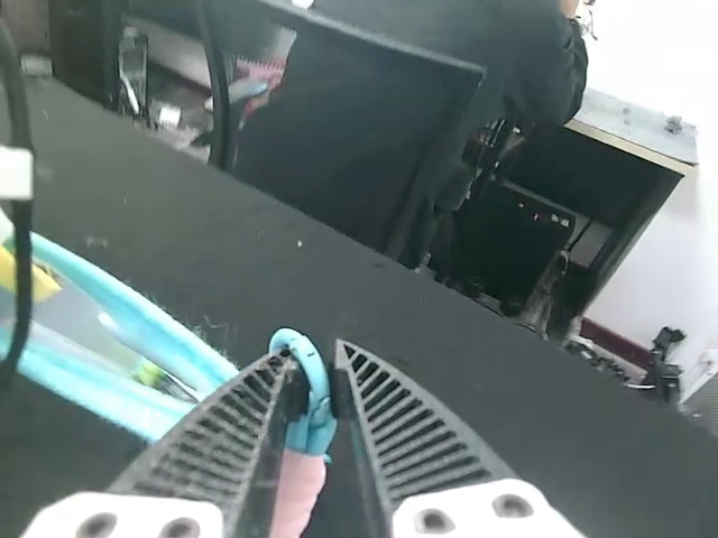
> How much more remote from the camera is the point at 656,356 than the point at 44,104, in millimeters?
881
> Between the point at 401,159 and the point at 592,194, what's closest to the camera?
point at 401,159
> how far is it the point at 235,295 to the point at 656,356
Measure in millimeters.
1444
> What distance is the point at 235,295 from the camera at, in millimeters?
423
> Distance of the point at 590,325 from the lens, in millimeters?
1573
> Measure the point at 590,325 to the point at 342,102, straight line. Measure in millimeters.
1211
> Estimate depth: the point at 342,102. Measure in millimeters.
717
